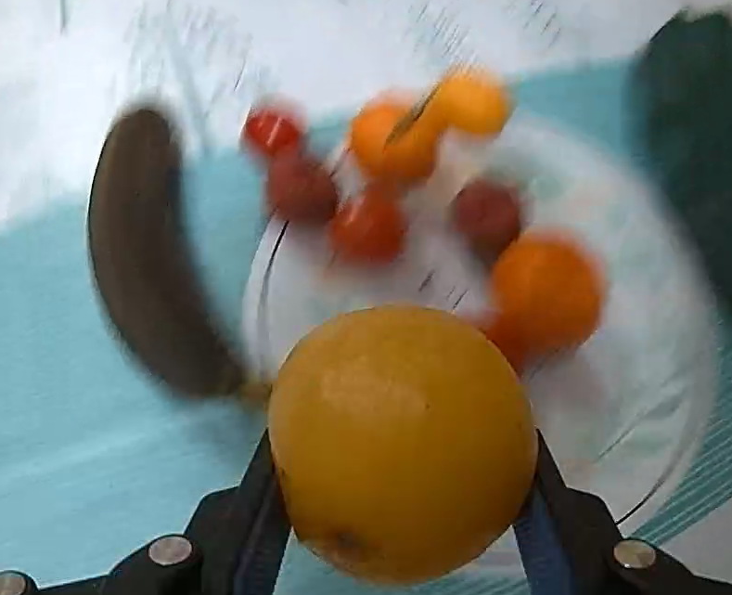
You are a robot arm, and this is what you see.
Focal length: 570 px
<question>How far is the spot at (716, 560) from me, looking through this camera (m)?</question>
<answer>Maybe 0.185 m.</answer>
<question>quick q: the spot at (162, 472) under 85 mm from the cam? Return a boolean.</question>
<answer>false</answer>
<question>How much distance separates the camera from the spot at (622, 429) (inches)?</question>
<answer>8.1 in.</answer>
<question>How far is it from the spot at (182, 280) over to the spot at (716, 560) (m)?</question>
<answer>approx 0.243 m</answer>
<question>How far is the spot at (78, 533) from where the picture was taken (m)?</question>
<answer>It's 0.182 m away.</answer>
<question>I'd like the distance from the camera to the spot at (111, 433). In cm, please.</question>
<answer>Close to 19.8 cm.</answer>
